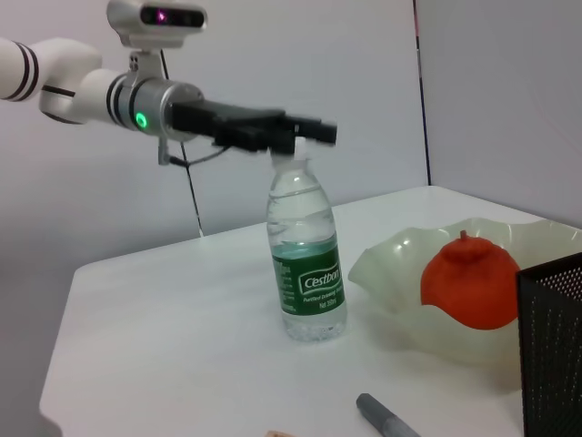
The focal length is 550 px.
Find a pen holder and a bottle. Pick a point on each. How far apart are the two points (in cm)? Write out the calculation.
Pen holder: pixel (550, 375), depth ≈ 29.7 cm
Bottle: pixel (300, 216), depth ≈ 46.0 cm
Offset across the image ≈ 15.8 cm
Depth offset = 46.0 − 29.7 = 16.3 cm
Straight-line distance = √(offset across the image² + depth offset²) = √(15.8² + 16.3²) = 22.7 cm
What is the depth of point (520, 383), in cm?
38.8
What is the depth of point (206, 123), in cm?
47.6
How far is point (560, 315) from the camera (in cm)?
28.0
